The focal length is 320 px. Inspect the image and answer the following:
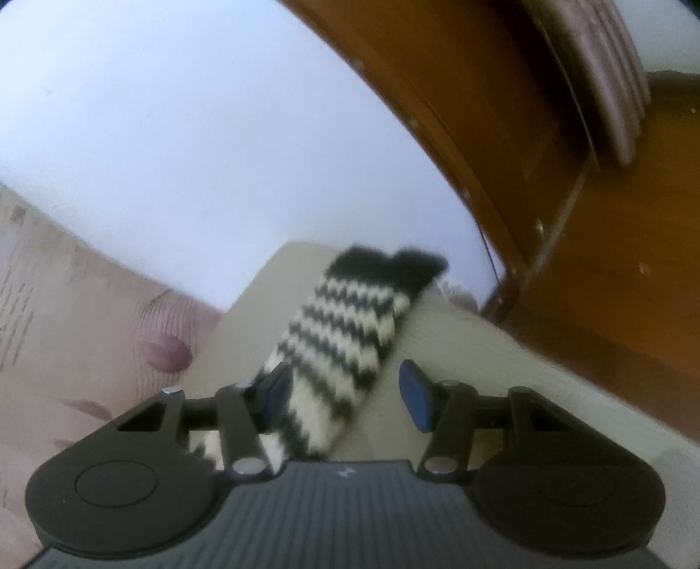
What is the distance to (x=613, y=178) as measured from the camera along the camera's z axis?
612 mm

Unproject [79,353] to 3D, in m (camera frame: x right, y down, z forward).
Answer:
(-0.366, 0.087, 0.338)

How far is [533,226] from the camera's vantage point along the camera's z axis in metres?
0.66

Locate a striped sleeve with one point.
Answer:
[344,332]

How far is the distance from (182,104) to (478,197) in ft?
1.74

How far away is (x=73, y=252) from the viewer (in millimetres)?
319

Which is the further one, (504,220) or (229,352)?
(504,220)

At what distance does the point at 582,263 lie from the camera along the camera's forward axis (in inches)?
23.40

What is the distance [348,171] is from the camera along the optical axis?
0.47 meters

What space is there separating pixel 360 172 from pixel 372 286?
331 millimetres

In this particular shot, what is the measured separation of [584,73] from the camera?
1.576ft

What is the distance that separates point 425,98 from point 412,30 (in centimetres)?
13.4

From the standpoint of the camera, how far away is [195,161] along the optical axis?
1.243ft

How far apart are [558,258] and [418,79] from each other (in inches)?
20.02

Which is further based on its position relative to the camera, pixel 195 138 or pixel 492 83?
pixel 492 83

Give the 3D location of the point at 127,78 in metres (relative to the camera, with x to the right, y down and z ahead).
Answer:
(-0.294, -0.288, 0.302)

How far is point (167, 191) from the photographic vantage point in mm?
374

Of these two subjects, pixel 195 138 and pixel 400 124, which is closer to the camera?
pixel 195 138

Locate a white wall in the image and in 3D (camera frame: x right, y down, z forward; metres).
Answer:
(197, 130), at (-0.195, -0.212, 0.368)
